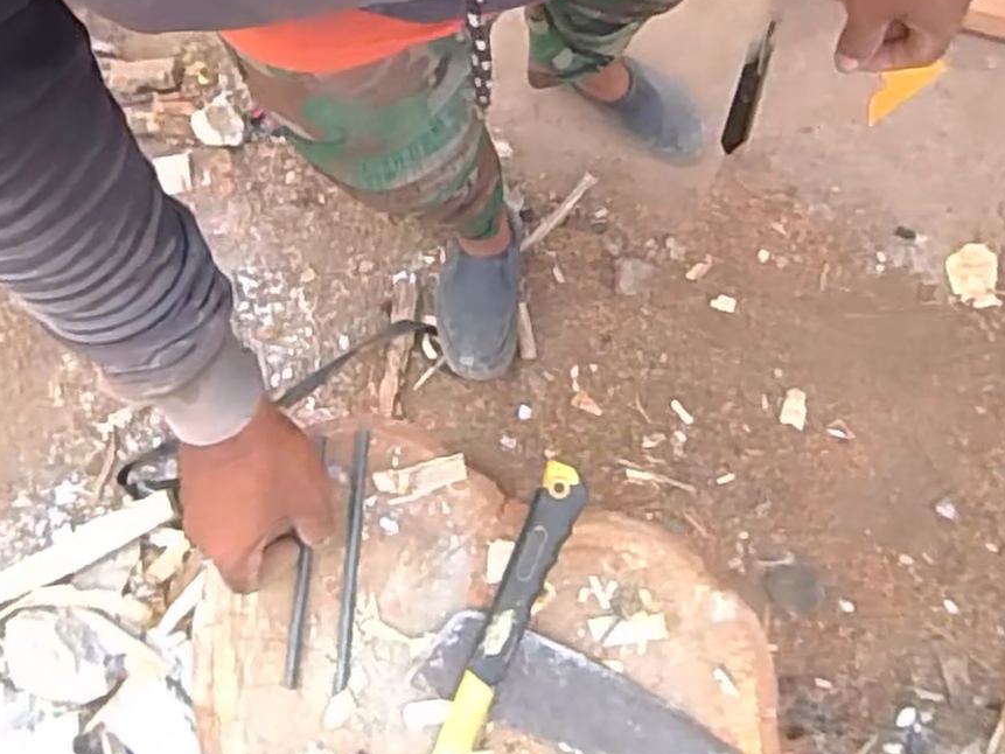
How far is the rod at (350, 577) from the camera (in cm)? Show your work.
Endpoints: (363, 431), (341, 693)
Actual span ≈ 18.3 cm
Apparent span = √((363 − 341)² + (693 − 431)²) = 263 px
Focal length ≈ 930 px
Distance = focal length × actual span ÷ apparent span = 930 × 18.3 ÷ 263 = 64.7 cm
